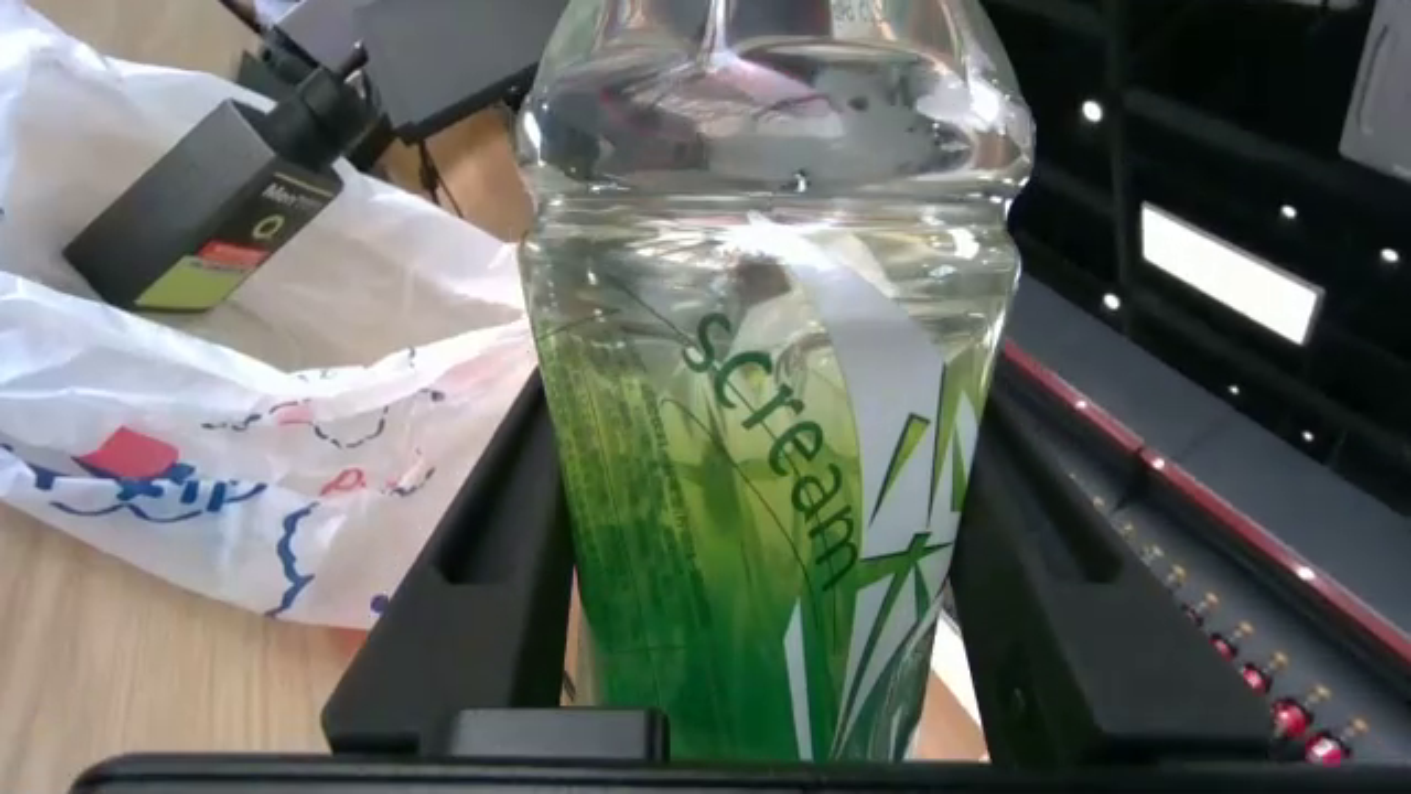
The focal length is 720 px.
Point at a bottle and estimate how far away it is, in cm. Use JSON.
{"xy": [772, 442], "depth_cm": 7.8}
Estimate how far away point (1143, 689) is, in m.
0.065
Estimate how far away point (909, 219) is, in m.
0.078
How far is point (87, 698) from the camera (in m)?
0.197
